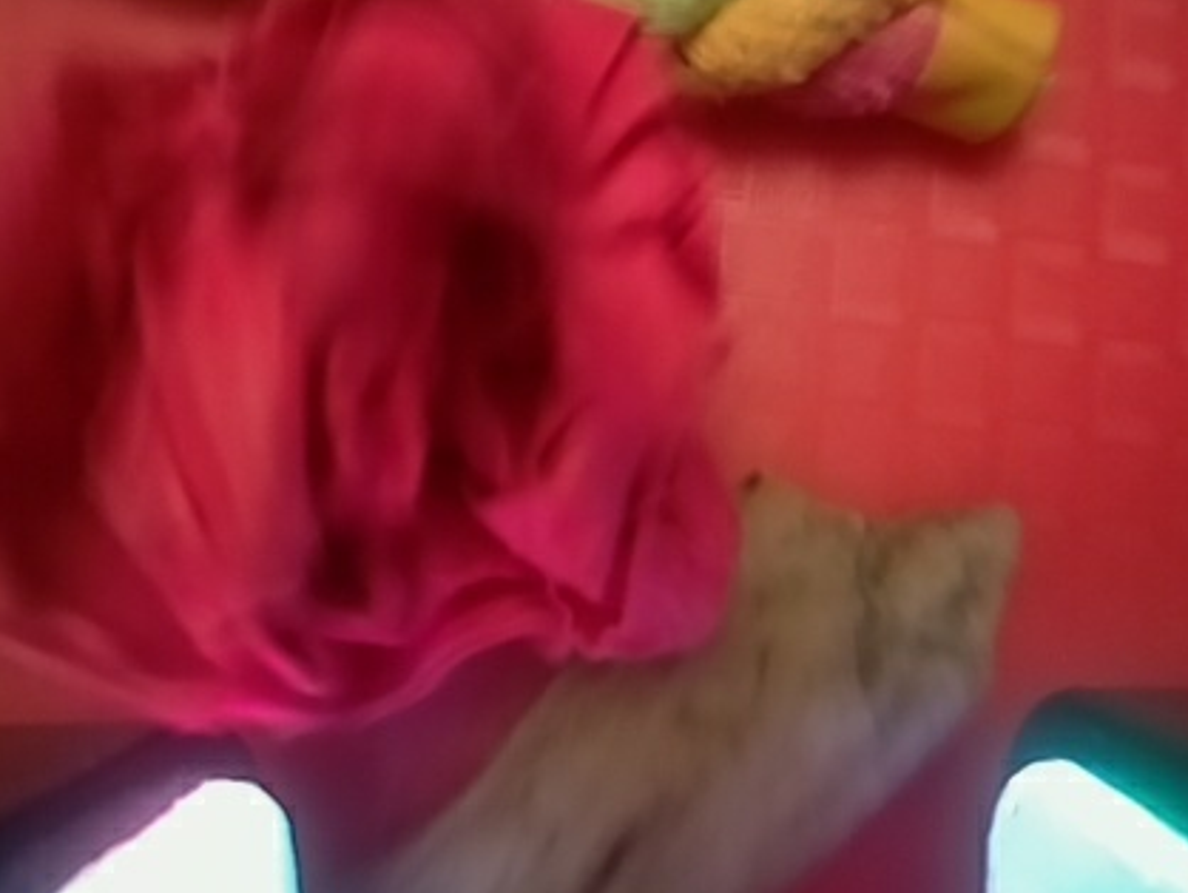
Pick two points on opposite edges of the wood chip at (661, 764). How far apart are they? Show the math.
Actual span ≈ 2.3 cm
Opposite edges: (573, 672), (781, 889)
Apparent span = sqrt((781 - 573)^2 + (889 - 672)^2) = 301 px
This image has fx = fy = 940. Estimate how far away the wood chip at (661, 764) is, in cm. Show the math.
Distance from the camera = focal length * actual span / apparent span = 940 * 2.3 / 301 = 7.2 cm
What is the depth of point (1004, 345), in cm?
8.1
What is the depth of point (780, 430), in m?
0.081
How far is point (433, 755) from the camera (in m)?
0.078
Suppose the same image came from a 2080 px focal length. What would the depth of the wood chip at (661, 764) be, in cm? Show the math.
Distance from the camera = focal length * actual span / apparent span = 2080 * 2.3 / 301 = 15.9 cm
